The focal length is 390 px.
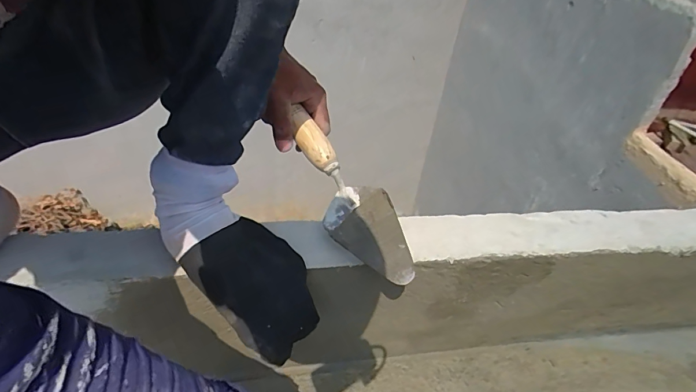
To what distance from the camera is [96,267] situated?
1.420 feet

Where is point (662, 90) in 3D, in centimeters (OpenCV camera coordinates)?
(136.9, -46.0, 168.9)

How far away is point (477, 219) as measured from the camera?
1.845 ft

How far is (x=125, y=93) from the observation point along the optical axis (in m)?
0.41

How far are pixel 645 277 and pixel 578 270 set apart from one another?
0.12 m

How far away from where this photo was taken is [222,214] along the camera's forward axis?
1.473 ft

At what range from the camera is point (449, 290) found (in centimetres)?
53.7

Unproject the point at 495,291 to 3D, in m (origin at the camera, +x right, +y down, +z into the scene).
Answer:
(0.209, 0.135, 0.551)

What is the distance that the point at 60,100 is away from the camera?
15.07 inches

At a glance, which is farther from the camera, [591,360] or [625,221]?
[591,360]

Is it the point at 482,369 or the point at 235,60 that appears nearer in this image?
the point at 235,60

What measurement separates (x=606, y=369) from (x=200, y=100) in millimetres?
734

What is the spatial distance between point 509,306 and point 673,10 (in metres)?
1.65

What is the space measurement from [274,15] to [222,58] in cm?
5.5

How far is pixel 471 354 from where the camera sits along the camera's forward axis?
0.64 m

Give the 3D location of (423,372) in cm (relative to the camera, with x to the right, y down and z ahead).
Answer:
(12.0, 28.0, 61.7)

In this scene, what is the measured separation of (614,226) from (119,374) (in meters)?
0.62

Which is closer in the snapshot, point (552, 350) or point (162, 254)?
point (162, 254)

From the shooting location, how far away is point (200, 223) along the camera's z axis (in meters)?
0.42

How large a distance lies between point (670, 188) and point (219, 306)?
6.540 feet

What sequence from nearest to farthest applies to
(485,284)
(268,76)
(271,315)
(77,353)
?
1. (77,353)
2. (268,76)
3. (271,315)
4. (485,284)

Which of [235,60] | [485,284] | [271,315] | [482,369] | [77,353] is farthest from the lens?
[482,369]

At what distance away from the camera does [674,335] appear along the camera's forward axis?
26.77 inches
